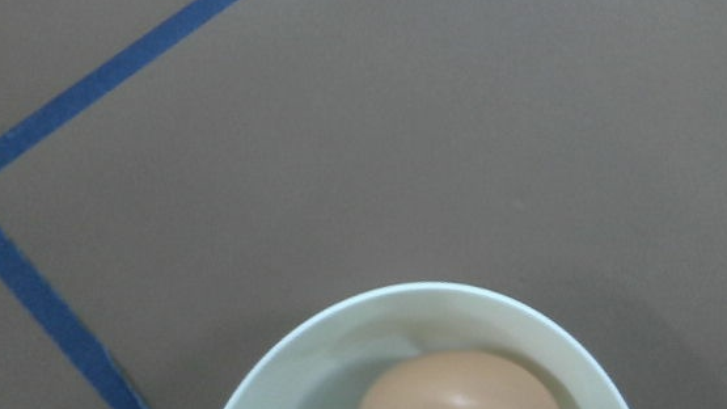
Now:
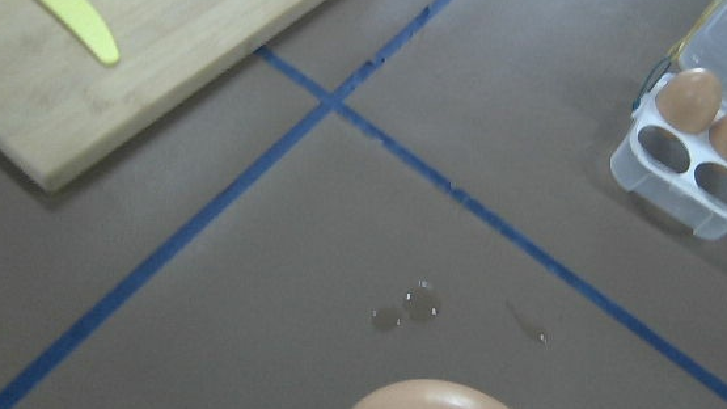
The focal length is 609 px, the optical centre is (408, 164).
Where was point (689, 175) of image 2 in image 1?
out of view
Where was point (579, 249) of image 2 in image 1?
out of view
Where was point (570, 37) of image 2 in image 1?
out of view
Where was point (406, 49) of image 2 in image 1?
out of view
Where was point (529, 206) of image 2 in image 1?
out of view
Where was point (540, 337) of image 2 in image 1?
out of view
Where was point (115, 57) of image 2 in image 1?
out of view
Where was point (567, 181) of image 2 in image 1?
out of view
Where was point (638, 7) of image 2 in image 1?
out of view
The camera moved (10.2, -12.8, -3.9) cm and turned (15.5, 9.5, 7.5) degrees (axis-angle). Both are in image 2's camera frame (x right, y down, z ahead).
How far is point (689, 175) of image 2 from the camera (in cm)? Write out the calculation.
In image 1: out of view, so can't triangulate
Depth ≈ 42.2 cm
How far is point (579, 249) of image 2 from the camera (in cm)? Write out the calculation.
In image 1: out of view, so can't triangulate
Depth ≈ 40.7 cm
